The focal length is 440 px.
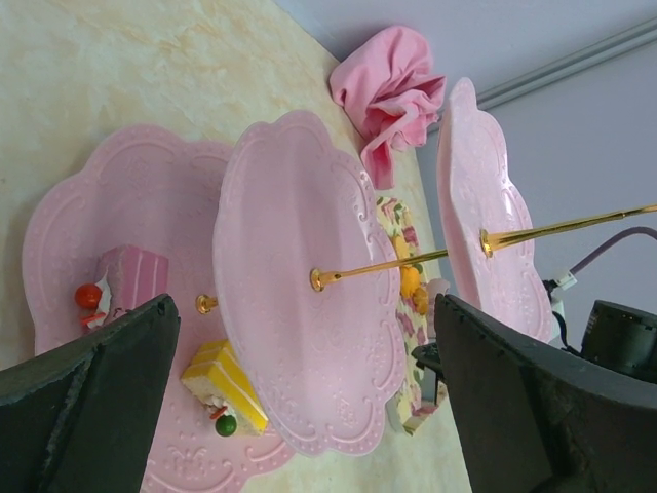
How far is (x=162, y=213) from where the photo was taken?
312mm

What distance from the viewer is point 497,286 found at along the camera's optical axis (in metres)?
0.224

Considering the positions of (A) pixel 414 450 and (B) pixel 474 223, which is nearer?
(B) pixel 474 223

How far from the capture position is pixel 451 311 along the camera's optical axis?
13.4 cm

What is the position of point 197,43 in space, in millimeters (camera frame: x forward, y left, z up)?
(403, 122, 188)

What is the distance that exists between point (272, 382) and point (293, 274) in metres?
0.065

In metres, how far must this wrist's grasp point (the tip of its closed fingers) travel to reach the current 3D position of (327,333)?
0.127

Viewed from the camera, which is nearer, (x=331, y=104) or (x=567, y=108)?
(x=331, y=104)

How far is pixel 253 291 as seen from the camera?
218 mm

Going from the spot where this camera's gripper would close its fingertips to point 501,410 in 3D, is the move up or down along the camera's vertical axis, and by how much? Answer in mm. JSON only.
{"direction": "down", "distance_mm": 17}

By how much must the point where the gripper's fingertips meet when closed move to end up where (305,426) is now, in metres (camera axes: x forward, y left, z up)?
(0.074, 0.004, -0.072)

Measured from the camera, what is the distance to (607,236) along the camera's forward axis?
74.7 centimetres

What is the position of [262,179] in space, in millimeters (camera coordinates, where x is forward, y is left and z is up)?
(241, 36, 37)

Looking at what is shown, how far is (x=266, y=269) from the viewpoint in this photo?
232mm

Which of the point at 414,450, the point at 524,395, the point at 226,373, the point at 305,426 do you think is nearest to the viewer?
the point at 524,395

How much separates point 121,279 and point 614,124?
82.5 centimetres

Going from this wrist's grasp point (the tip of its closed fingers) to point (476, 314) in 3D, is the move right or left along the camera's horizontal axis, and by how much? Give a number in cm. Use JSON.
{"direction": "right", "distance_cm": 4.8}

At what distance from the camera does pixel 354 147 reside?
64.0 cm

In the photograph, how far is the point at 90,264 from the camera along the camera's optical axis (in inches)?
9.98

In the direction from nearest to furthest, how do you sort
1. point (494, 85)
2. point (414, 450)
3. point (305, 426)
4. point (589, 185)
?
point (305, 426) → point (414, 450) → point (589, 185) → point (494, 85)

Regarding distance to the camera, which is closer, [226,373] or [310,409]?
[310,409]

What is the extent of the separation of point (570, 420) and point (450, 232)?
98 mm

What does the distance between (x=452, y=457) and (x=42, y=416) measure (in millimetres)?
649

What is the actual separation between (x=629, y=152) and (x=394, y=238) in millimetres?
433

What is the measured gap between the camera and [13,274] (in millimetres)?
224

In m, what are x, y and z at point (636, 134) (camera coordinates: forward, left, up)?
(0.747, -0.505, 0.184)

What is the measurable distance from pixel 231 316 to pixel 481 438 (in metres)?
0.112
